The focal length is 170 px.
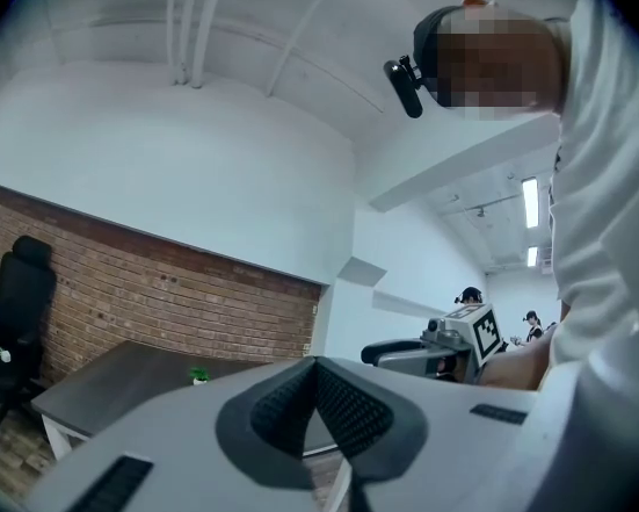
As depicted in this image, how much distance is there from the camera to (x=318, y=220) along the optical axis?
1.407 meters

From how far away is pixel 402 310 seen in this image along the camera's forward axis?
1.904 metres

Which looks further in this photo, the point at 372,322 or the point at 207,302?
the point at 372,322

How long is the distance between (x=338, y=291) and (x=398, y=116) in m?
1.701

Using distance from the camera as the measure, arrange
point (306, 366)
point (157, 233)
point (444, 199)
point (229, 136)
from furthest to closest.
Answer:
1. point (444, 199)
2. point (229, 136)
3. point (157, 233)
4. point (306, 366)

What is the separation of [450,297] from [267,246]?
2941 mm

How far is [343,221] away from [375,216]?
0.280 m

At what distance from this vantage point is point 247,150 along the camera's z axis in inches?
47.53

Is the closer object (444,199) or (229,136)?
(229,136)

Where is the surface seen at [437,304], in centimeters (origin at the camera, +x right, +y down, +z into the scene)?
(170.8, 67.2, 220.1)

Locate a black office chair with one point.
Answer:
(11, 332)

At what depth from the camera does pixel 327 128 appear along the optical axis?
1.736 m

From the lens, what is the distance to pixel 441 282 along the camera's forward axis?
7.731 feet

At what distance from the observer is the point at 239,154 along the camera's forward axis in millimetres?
1166

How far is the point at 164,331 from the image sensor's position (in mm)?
815

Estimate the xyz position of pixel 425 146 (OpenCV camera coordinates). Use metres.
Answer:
(0.747, -0.781, 1.048)

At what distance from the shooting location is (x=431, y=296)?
2143mm

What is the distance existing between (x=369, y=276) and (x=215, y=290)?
3.827ft
